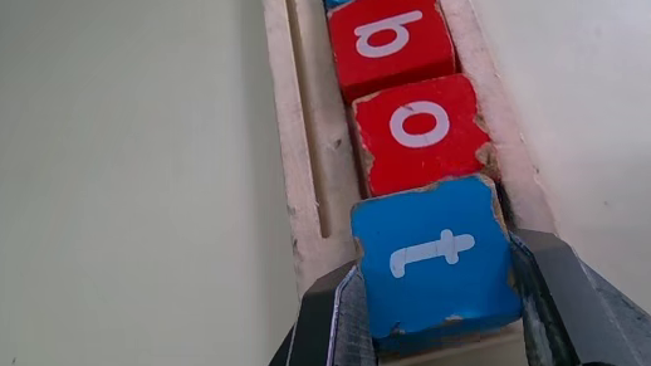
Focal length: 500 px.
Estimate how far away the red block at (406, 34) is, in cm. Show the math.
Actual size ≈ 2.9 cm
Edges: (334, 55), (446, 24)
Size in the image = √((446 − 334)² + (55 − 24)²) = 116 px
Depth = focal length × actual size ÷ size in the image = 500 × 2.9 ÷ 116 = 12.5 cm
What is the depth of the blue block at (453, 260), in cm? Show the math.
Actual size ≈ 2.9 cm
Edges: (366, 282), (509, 246)
Size in the image = √((509 − 366)² + (282 − 246)²) = 147 px
Depth = focal length × actual size ÷ size in the image = 500 × 2.9 ÷ 147 = 9.9 cm
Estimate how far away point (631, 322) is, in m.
0.067
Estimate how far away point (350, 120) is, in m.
0.129
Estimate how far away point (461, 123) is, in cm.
11.4
